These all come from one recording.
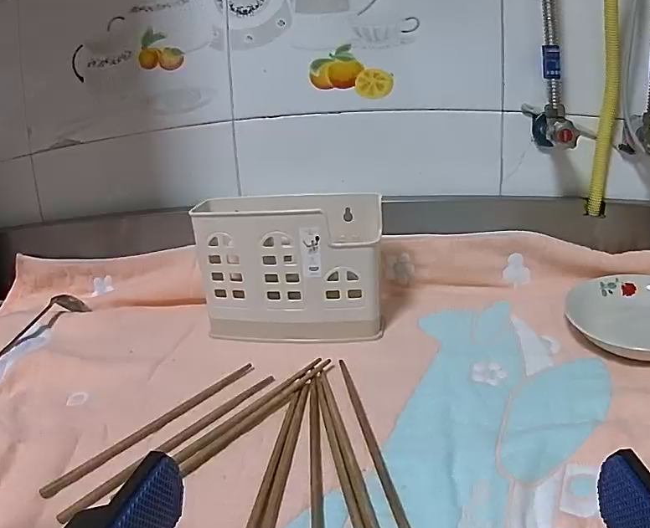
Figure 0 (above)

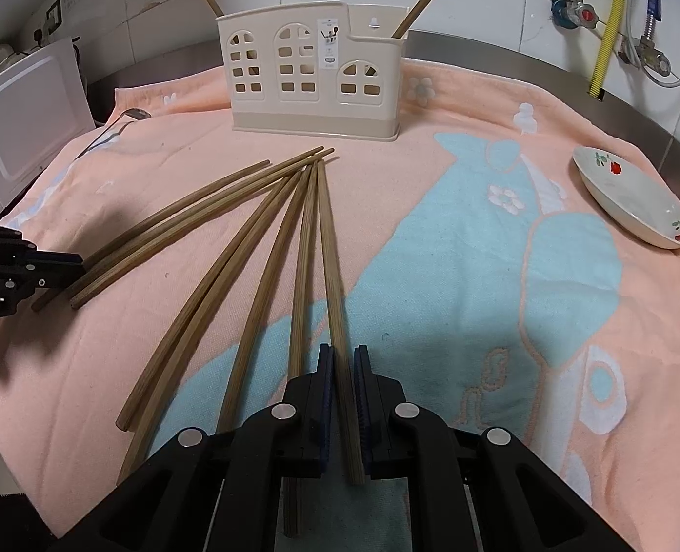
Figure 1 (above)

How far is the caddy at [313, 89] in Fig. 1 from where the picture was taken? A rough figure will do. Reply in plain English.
25 cm from the camera.
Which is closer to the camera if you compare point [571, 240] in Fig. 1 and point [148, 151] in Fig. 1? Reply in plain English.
Point [571, 240] in Fig. 1 is nearer.
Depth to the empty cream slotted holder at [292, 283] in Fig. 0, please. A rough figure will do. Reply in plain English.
53 cm, roughly.
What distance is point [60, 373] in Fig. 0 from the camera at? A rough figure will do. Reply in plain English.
I'd estimate 50 cm.
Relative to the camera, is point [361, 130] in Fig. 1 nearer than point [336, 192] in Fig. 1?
no
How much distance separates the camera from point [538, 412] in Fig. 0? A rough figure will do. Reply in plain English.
About 40 cm.
